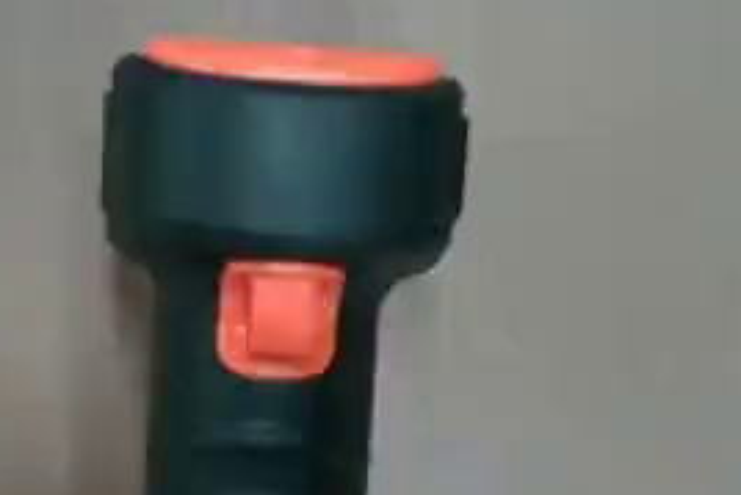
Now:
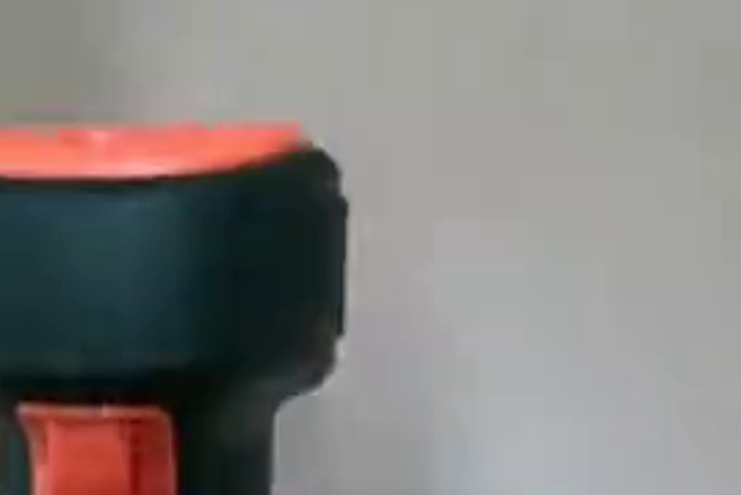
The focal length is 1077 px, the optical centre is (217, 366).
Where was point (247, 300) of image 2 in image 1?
moved
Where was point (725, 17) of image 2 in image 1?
out of view
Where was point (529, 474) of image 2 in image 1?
out of view
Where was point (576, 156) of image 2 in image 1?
out of view
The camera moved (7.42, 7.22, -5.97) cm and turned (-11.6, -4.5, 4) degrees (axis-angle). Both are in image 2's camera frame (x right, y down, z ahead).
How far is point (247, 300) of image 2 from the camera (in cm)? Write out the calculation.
Match in image 1: it moved, so can't triangulate
Depth by eye ≈ 10.4 cm
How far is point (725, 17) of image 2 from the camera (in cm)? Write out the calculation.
Match in image 1: out of view, so can't triangulate
Depth by eye ≈ 26.5 cm
